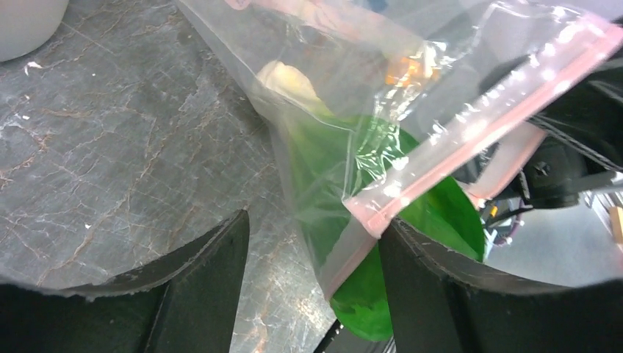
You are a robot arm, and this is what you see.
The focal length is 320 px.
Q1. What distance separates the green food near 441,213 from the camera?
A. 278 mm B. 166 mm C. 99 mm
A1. B

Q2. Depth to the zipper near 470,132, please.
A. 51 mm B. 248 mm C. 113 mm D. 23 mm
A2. C

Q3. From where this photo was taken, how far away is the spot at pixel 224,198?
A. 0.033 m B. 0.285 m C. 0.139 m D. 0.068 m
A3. B

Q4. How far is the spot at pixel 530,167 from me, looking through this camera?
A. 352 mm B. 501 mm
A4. A

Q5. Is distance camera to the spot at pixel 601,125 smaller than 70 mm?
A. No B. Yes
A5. A

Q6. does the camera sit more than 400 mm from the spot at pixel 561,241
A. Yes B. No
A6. A

